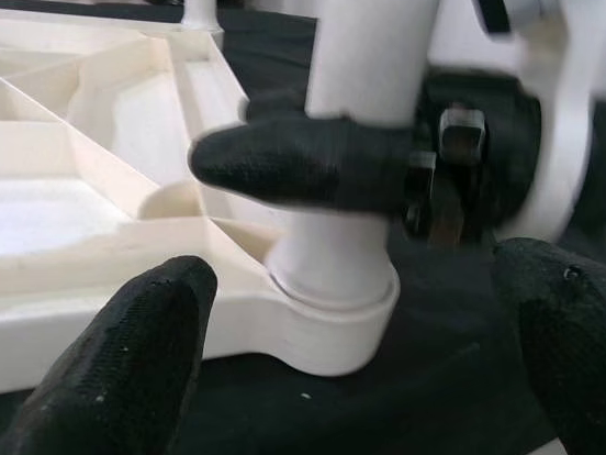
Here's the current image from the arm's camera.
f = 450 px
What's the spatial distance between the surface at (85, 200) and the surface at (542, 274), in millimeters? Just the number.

198

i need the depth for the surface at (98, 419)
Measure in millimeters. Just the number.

59

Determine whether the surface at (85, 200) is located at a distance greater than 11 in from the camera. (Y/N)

N

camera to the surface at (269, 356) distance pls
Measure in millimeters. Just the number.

167

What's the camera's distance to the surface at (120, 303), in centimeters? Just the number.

8

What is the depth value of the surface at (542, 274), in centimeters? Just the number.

8

